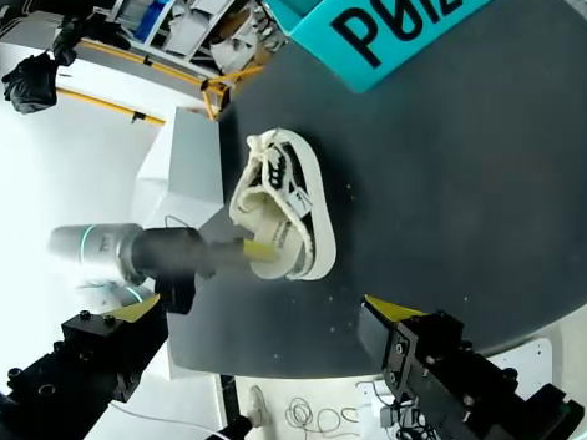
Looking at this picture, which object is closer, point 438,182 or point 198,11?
point 438,182

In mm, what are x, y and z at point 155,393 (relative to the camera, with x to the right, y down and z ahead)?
(-800, 1074, 1180)

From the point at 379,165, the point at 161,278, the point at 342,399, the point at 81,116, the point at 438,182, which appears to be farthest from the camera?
the point at 81,116

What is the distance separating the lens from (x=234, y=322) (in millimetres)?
485

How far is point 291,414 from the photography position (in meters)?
1.192

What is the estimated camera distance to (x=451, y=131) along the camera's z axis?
0.257 metres

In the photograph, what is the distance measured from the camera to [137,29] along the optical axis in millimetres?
1546

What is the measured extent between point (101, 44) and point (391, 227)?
240.8 cm

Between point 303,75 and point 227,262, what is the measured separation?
38.7cm

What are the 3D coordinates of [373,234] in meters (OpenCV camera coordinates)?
(0.099, 0.019, 0.317)

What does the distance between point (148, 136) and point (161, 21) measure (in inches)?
41.38

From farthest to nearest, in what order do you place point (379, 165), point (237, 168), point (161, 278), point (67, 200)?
point (67, 200), point (237, 168), point (379, 165), point (161, 278)

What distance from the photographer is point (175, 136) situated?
56.7 cm

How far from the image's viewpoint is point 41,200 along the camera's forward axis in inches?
42.71

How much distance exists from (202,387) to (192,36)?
2733 mm

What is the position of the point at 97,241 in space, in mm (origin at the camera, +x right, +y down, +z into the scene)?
(-275, 33, 298)

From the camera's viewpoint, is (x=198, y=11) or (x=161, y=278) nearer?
(x=161, y=278)

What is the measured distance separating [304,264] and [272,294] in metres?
0.133

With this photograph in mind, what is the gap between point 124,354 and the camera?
6.4 cm

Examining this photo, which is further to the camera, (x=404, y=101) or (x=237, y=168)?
(x=237, y=168)

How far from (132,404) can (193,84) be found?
2.637 m

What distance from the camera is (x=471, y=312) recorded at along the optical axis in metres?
0.213

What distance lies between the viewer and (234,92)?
2199mm
